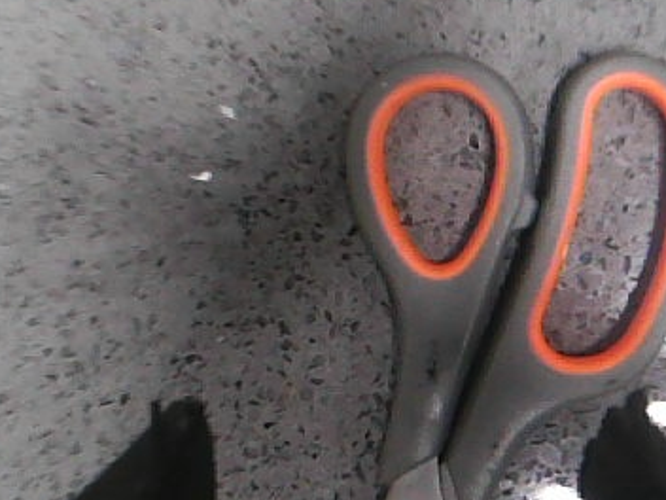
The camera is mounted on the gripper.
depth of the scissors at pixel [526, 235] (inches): 7.8
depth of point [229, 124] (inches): 8.5
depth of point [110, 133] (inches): 8.7
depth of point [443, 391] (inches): 7.8
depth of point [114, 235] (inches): 8.8
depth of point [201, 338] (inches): 8.6
